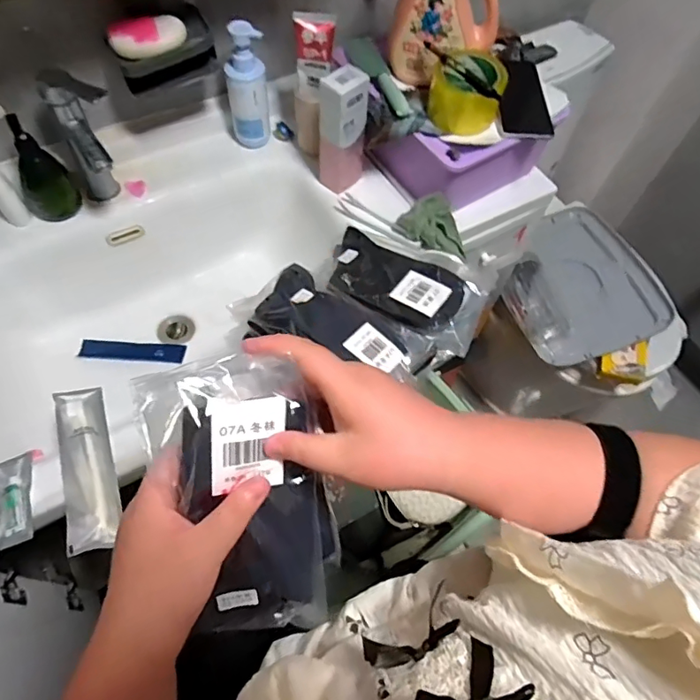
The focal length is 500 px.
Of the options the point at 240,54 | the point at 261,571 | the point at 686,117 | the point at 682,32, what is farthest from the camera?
the point at 686,117

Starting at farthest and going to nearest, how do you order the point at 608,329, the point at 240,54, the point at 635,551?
the point at 608,329
the point at 240,54
the point at 635,551

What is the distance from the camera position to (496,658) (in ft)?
0.722

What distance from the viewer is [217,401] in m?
0.291

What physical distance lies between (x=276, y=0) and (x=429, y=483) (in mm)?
780

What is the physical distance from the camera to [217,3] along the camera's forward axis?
2.518 ft

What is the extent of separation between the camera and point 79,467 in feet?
1.811

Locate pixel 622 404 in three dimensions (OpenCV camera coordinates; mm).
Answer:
(831, 166, 1532)

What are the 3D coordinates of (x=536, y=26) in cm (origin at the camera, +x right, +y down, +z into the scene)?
(41.1, -71.0, 110.5)

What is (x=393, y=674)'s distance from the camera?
242mm

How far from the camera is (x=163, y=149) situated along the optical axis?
31.08 inches

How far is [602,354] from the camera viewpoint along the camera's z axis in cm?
100.7

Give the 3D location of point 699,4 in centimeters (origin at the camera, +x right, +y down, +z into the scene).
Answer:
(75.0, -74.1, 107.9)

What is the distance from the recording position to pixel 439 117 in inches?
28.18

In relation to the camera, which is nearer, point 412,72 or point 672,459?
point 672,459

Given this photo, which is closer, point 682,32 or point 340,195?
point 340,195

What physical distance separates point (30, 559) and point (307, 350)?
2.424 feet

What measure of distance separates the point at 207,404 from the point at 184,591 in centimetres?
10.3

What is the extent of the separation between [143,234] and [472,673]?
770mm

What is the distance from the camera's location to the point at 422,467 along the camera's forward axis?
28.3 centimetres

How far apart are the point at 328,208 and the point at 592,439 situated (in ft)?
2.042

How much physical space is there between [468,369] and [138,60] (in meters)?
1.139

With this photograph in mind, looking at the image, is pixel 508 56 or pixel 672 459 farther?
pixel 508 56
